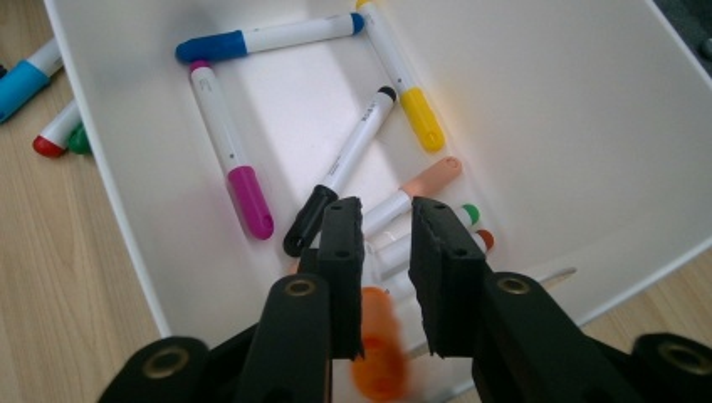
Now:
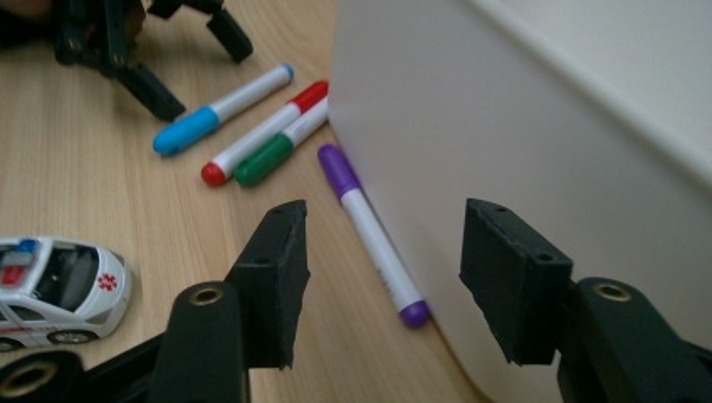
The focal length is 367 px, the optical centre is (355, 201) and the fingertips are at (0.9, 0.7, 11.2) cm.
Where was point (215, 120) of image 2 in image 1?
[41, 75]
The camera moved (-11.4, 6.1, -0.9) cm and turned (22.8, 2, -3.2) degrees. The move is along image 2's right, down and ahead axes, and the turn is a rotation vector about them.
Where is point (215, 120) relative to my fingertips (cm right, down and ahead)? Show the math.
Same point in image 1: (41, 75)
Lens distortion: small
Without the rotation = (41, 75) rotated by (-22.8, -2, 3.2) degrees = (42, 207)
Parallax in x = 42 - 215 = -173 px
Pixels from centre = 42 - 355 = -313 px
Depth = (focal length · move right - pixels from centre · move ahead) / parallax = (367 · (-11.4) - (-313) · (-0.9)) / (-173) = (-4183.8 - 281.7) / (-173) = -4465.5 / (-173) = 25.8 cm
Right of the camera = (x - centre x) · depth / focal length = (215 - 355) · 25.8 / 367 = -9.8 cm
Down from the camera = (y - centre y) · depth / focal length = (120 - 201) · 25.8 / 367 = -5.7 cm
From the fingertips = (right, down, depth) - fingertips = (-9.8, -5.7, 25.8) - (0.9, 0.7, 11.2) = (-10.7, -6.4, 14.6) cm
Between the fingers? no
